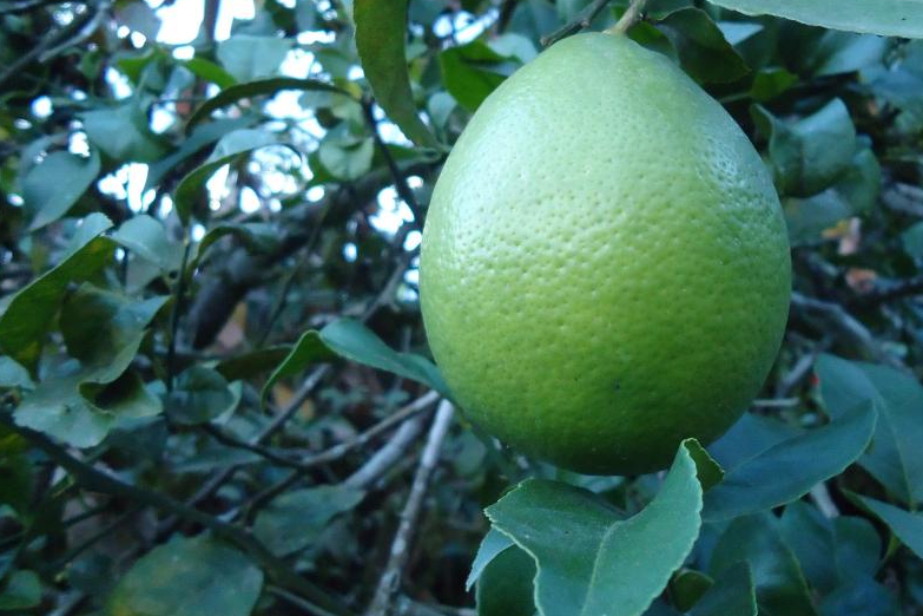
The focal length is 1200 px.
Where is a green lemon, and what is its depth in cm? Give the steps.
Pixel: (605, 261)
Edges: (597, 33), (612, 471)
Apparent span = √((612 - 597)² + (471 - 33)²) = 438 px
Actual span ≈ 8.6 cm
Distance from the camera = focal length · actual span / apparent span = 1200 · 8.6 / 438 = 23.6 cm
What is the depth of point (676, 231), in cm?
23.0
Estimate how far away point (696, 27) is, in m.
0.294
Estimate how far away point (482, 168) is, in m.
0.244
